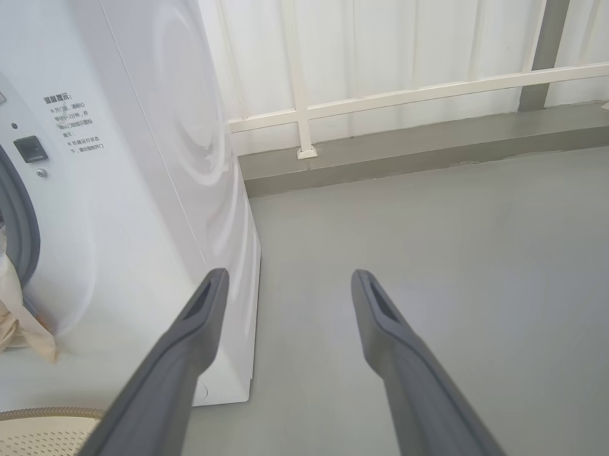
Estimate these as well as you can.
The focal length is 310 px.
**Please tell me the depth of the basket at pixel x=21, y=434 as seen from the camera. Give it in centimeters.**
It's roughly 39.7 centimeters from the lens.

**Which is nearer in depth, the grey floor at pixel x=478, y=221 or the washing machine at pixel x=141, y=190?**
Should be the washing machine.

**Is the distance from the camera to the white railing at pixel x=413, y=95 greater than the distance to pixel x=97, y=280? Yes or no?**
yes

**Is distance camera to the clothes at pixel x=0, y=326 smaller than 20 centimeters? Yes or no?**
no

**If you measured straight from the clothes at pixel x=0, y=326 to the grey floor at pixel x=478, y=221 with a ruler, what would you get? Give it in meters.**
Looks like 0.980 meters.

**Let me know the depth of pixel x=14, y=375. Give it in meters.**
It's roughly 0.408 meters from the lens.

